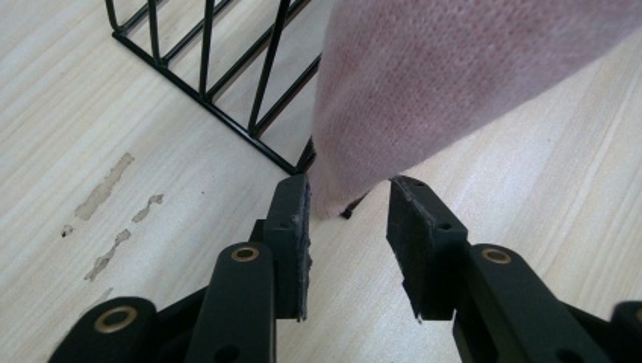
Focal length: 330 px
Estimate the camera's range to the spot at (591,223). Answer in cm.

17.9

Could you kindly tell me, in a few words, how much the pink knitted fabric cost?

Sorry, I can't tell from a photo.

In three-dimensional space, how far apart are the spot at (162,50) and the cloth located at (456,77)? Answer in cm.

17.6

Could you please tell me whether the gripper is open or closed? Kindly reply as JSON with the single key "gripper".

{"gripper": "open"}

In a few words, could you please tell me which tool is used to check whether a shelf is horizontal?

A spirit level.

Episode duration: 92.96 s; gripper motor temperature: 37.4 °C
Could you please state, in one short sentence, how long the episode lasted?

The episode lasted 92.96 s.

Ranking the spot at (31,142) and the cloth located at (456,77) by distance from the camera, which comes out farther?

spot at (31,142)

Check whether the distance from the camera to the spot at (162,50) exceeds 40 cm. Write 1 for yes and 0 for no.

0

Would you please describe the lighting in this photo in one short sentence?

The scene is lit well enough to see the surface and objects clearly.

